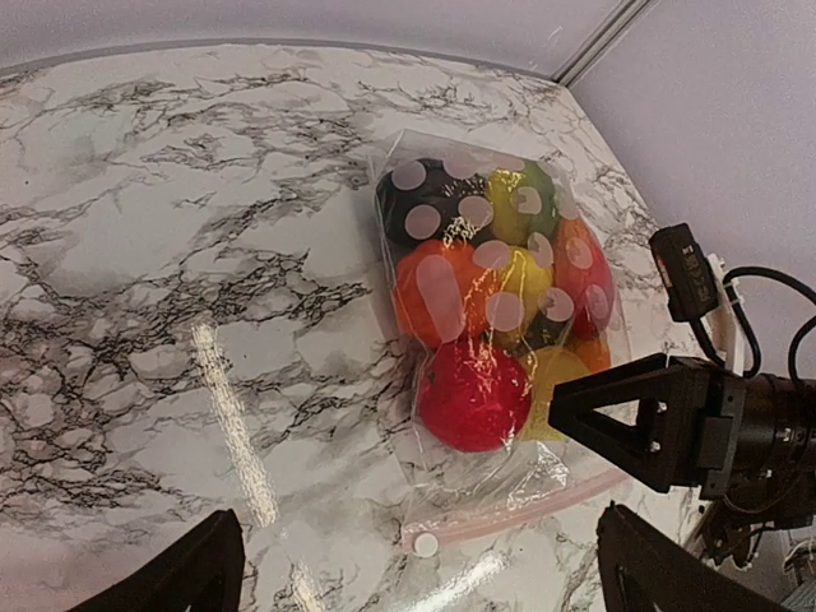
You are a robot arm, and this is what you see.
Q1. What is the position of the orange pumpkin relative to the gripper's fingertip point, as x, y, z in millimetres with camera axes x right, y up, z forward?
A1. [12, 70, 188]

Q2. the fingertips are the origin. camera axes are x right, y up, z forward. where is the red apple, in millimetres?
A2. [34, 3, 168]

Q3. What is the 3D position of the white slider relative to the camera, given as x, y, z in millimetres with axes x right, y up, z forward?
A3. [7, -159, 271]

